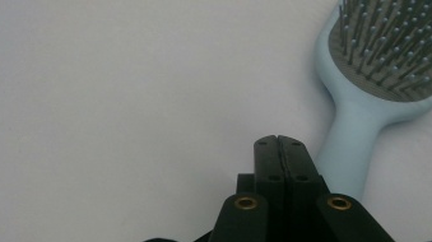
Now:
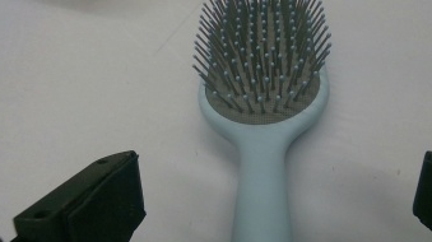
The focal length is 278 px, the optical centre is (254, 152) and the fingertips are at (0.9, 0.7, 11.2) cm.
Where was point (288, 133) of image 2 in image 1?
[392, 114]
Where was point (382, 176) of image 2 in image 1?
out of view
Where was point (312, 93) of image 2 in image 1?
[431, 90]
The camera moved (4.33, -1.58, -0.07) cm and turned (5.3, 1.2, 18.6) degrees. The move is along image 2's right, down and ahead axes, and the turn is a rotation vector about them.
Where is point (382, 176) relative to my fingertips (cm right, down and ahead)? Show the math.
Match in image 1: out of view, so can't triangulate
Estimated depth ≈ 13.4 cm
Right of the camera = (x - centre x) · depth / focal length = (382 - 254) · 13.4 / 278 = 6.2 cm
Down from the camera = (y - centre y) · depth / focal length = (176 - 152) · 13.4 / 278 = 1.2 cm
From the fingertips = (right, down, depth) - fingertips = (6.2, 1.2, 13.4) - (0.9, 0.7, 11.2) = (5.3, 0.5, 2.2) cm
Between the fingers? no
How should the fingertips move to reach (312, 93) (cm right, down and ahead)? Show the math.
Match in image 1: (431, 90)
Lens distortion: small
Corrected for the turn = (431, 90) rotated by (-5.3, -1.2, -18.6) degrees = (395, 67)
Disparity in x = 395 - 312 = 83 px
Pixels from centre = 395 - 254 = 141 px
Depth = (focal length · move right - pixels from centre · move ahead) / disparity = (278 · 4.33 - 141 · (-0.07)) / 83 = (1203.74 - (-9.87)) / 83 = 1213.61 / 83 = 14.6 cm
Right of the camera = (x - centre x) · depth / focal length = (312 - 254) · 14.6 / 278 = 3.0 cm
Down from the camera = (y - centre y) · depth / focal length = (93 - 152) · 14.6 / 278 = -3.1 cm
From the fingertips = (right, down, depth) - fingertips = (3.0, -3.1, 14.6) - (0.9, 0.7, 11.2) = (2.1, -3.8, 3.4) cm
Between the fingers? no
